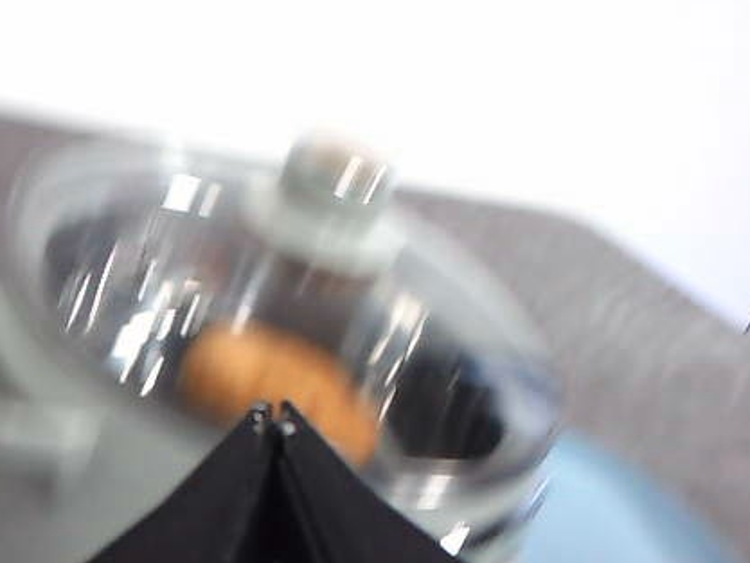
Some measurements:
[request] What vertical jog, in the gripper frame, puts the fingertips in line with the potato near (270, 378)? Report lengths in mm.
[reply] 98 millimetres down
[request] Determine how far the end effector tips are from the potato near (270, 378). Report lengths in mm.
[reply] Approx. 220 millimetres
